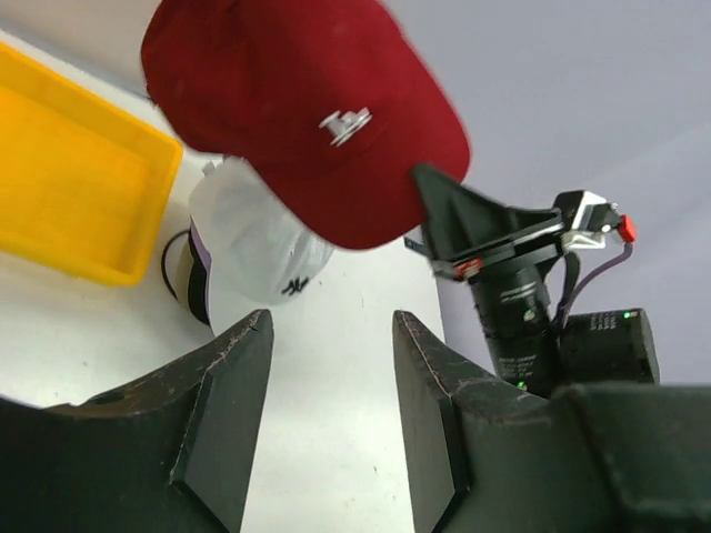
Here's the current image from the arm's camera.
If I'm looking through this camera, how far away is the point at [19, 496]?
41 mm or so.
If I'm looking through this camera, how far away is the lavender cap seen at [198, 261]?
544 mm or so.
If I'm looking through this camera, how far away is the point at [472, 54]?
691 mm or so.
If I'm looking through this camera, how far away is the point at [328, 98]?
300 mm or so.
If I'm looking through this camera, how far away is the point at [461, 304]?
1108 mm or so.
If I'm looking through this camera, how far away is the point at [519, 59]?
702 mm or so.
